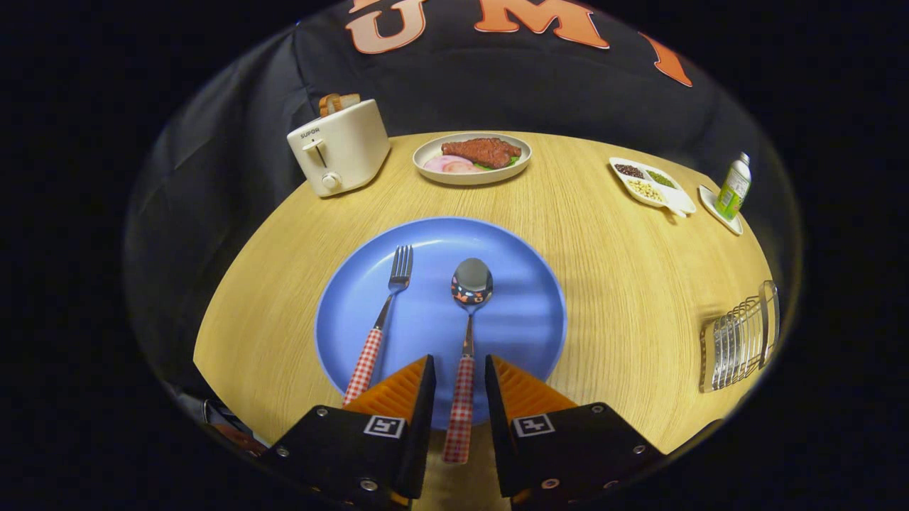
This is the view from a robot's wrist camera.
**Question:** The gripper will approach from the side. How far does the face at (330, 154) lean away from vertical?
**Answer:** ~1°

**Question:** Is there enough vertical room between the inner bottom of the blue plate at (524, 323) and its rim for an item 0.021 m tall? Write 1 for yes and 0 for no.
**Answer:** 1

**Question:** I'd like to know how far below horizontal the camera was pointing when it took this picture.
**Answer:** ~52°

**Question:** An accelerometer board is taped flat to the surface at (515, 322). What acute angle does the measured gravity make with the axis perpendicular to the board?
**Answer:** ~9°

